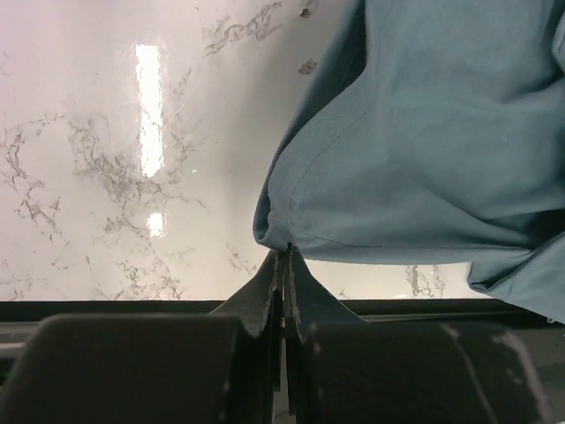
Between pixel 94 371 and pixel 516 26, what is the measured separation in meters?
0.23

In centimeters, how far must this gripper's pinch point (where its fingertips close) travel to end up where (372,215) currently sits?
6.7

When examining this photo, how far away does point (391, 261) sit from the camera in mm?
212

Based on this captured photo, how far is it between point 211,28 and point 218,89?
0.03 m

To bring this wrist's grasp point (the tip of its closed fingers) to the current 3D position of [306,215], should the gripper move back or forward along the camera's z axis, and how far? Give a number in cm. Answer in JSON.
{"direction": "forward", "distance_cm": 3.2}

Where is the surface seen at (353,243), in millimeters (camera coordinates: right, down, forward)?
(38, 17, 197)

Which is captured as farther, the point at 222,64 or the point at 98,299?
the point at 98,299

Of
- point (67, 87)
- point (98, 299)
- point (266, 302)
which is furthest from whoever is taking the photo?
point (98, 299)

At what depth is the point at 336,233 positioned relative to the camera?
0.19m

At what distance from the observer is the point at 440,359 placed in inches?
1.24

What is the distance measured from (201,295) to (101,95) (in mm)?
122

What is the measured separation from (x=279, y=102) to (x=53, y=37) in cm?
10.3

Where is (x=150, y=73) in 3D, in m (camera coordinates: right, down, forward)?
(-0.064, -0.065, 0.160)

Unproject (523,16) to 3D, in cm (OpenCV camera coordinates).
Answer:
(12.2, -10.2, 17.6)

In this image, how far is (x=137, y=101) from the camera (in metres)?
0.16

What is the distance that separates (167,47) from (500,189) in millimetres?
200

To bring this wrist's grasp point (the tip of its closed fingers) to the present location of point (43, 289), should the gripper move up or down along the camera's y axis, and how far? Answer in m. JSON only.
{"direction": "down", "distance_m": 0.024}

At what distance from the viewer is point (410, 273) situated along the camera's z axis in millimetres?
233

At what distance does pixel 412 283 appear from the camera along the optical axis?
9.34 inches

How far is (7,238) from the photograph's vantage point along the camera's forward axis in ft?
0.58

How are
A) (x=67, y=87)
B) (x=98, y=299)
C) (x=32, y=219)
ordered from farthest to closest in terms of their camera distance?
1. (x=98, y=299)
2. (x=32, y=219)
3. (x=67, y=87)

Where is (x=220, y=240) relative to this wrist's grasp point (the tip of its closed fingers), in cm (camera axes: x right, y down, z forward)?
(-3.7, -0.3, 5.0)

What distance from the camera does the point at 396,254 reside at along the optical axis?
20.7 centimetres

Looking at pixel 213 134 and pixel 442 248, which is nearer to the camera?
pixel 213 134

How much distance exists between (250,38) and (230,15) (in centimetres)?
1.3

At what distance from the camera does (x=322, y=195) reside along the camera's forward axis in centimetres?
18.2
